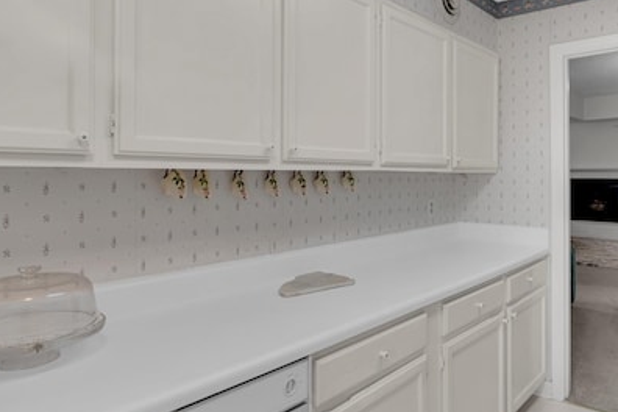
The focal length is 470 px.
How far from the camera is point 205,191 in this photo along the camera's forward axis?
5.47 feet

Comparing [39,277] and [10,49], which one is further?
[39,277]

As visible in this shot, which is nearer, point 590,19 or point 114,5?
point 114,5

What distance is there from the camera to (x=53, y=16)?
1.12m

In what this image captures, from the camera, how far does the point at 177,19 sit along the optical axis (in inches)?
51.2

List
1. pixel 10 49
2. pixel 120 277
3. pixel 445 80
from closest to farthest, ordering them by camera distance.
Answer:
pixel 10 49 < pixel 120 277 < pixel 445 80

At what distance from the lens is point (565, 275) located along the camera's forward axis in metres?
2.64

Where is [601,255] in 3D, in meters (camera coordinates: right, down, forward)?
(4.41, 0.75, 6.48)

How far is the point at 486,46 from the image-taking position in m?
2.83

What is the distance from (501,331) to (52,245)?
1.86 metres

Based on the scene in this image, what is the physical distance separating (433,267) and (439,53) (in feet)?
3.45

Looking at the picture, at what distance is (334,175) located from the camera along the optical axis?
218cm

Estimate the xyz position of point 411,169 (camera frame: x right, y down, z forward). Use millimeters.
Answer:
(479, -171, 2094)

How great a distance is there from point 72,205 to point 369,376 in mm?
1002

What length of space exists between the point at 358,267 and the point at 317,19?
113 cm

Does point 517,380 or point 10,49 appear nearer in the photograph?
point 10,49

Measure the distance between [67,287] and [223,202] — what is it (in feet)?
2.03

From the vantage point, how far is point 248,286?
1.81 meters

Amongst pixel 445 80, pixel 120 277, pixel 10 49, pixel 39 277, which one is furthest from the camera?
pixel 445 80

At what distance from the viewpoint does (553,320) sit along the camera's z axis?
106 inches

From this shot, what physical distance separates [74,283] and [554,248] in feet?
8.12

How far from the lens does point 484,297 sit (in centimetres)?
202

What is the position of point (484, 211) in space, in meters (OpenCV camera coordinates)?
(1.18, 0.04, 2.97)
